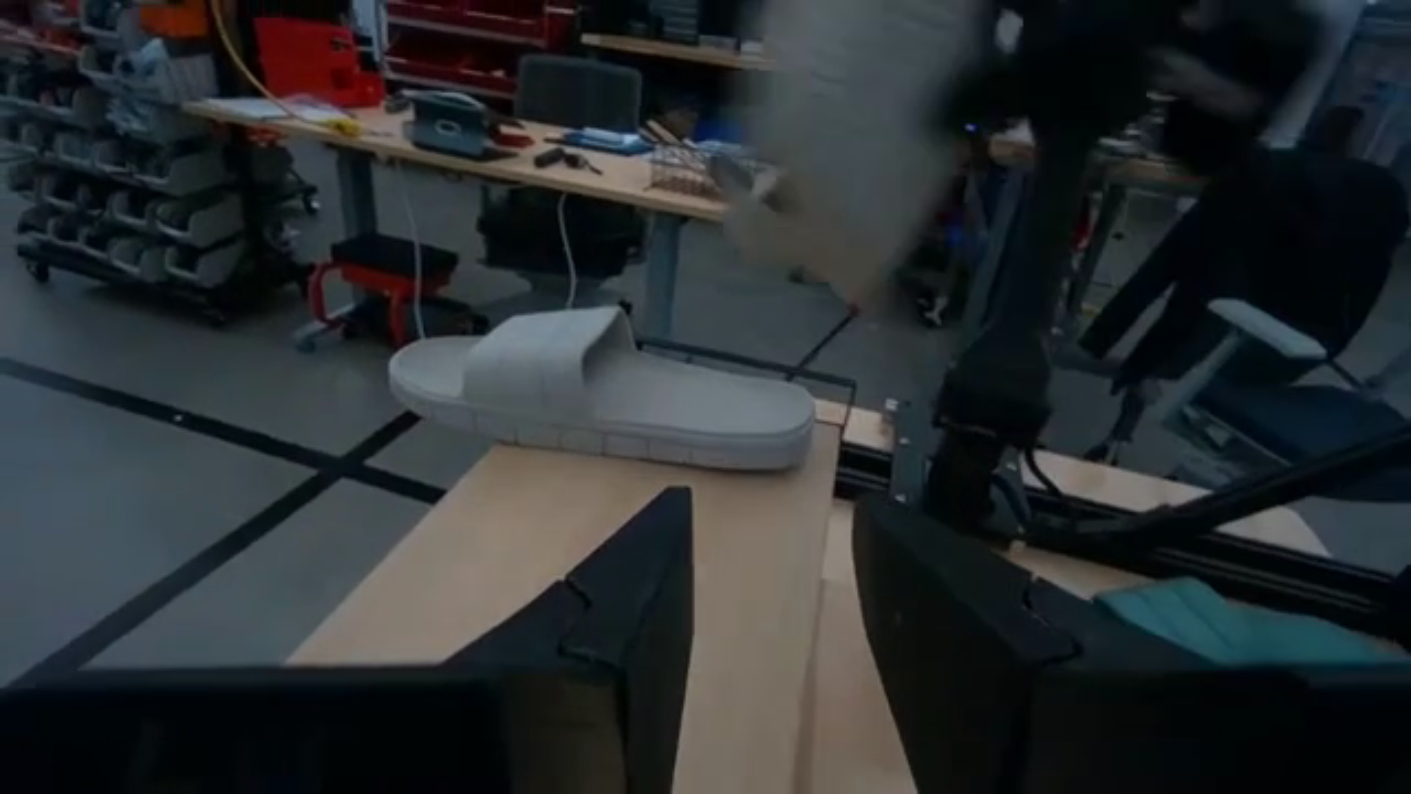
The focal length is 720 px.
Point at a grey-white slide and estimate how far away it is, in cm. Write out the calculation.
Pixel: (552, 384)
Opposite edges: (394, 357), (813, 404)
Span in the image = √((813 − 394)² + (404 − 357)²) = 422 px
Real span ≈ 25.8 cm
Distance = focal length × real span / span in the image = 720 × 25.8 / 422 = 44.0 cm
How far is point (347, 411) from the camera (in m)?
2.217
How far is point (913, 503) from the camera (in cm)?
63.7
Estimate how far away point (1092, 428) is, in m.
2.470
